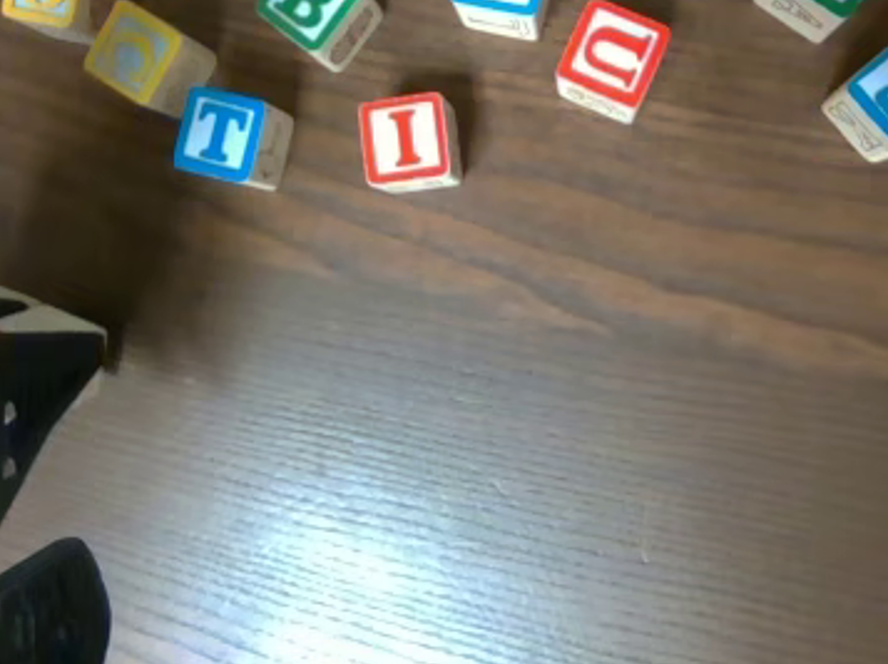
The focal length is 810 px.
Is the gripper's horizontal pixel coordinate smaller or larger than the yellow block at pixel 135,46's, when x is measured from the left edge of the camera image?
larger

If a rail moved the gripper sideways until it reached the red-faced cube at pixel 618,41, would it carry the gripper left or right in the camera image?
right

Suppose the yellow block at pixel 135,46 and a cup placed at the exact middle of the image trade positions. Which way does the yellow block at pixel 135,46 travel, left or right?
right

